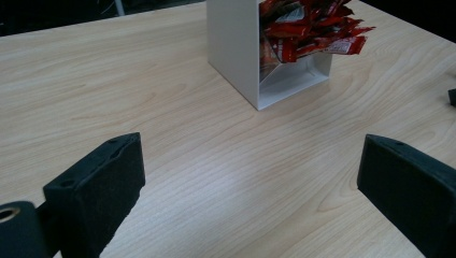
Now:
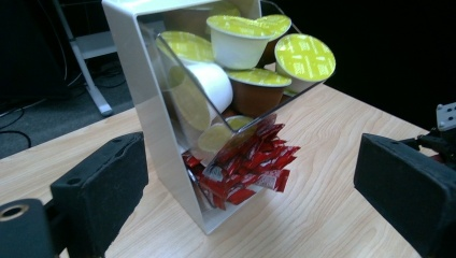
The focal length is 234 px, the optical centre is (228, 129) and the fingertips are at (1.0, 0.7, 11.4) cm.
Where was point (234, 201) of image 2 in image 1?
[304, 54]
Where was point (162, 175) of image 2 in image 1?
[214, 60]
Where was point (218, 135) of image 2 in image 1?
out of view
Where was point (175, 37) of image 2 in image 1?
out of view
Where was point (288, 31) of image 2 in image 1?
out of view
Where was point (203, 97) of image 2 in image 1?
out of view
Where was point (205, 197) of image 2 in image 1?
[274, 51]
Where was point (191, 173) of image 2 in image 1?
[261, 27]
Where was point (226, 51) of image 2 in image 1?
out of view
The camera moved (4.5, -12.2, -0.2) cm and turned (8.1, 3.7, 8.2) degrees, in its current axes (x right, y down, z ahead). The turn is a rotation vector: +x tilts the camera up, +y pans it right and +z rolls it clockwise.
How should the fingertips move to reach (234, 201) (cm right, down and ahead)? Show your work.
Same point in image 1: (304, 54)
Lens distortion: small
Without the rotation = (304, 54) rotated by (-8.1, -3.7, -8.2) degrees = (277, 82)
Shift in y = 82 - 201 = -119 px
Pixels from centre = 82 - 129 = -47 px
Depth = (focal length × move down - pixels from centre × move ahead) / shift = (234 × (-12.2) - (-47) × (-0.2)) / (-119) = (-2854.8 - 9.4) / (-119) = -2864.2 / (-119) = 24.1 cm
Right of the camera = (x - centre x) × depth / focal length = (234 - 228) × 24.1 / 234 = 0.6 cm
Down from the camera = (y - centre y) × depth / focal length = (201 - 129) × 24.1 / 234 = 7.4 cm
From the fingertips = (right, down, depth) - fingertips = (0.6, 7.4, 24.1) - (1.0, 0.7, 11.4) = (-0.4, 6.7, 12.7) cm
Is that point where the fingertips would close? no
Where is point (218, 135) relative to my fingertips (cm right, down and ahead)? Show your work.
Same point in image 1: out of view, so can't triangulate
Estimated depth ≈ 16.7 cm
Right of the camera = (x - centre x) × depth / focal length = (218 - 228) × 16.7 / 234 = -0.7 cm
Down from the camera = (y - centre y) × depth / focal length = (135 - 129) × 16.7 / 234 = 0.4 cm
From the fingertips = (right, down, depth) - fingertips = (-0.7, 0.4, 16.7) - (1.0, 0.7, 11.4) = (-1.7, -0.3, 5.3) cm
Is that point where the fingertips would close? no
